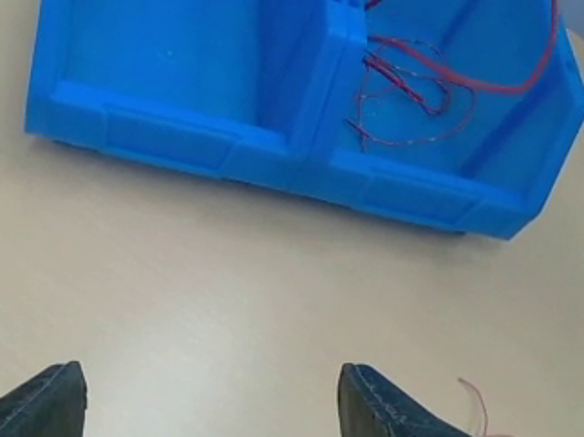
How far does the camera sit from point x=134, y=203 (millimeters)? 408 mm
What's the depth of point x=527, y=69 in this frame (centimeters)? 47.3 cm
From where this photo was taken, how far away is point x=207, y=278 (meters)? 0.396 m
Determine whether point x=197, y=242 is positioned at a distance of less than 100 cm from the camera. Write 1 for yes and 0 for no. 1
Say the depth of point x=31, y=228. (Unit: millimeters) 374 mm
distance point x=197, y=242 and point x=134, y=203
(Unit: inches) 1.7 in
